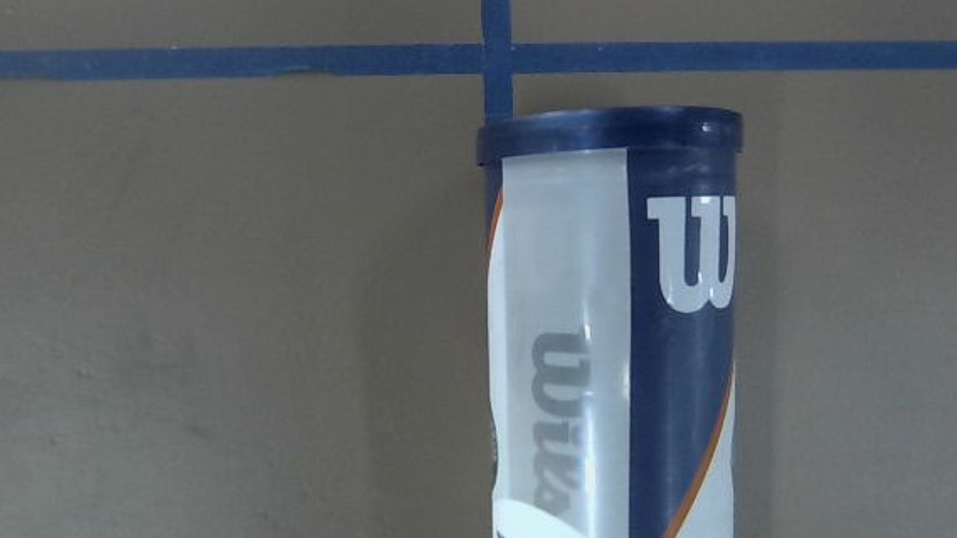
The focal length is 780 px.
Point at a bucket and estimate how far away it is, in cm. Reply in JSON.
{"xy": [616, 424], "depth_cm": 20.7}
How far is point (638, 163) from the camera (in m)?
0.199
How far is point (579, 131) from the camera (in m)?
0.200
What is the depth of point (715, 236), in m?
0.207
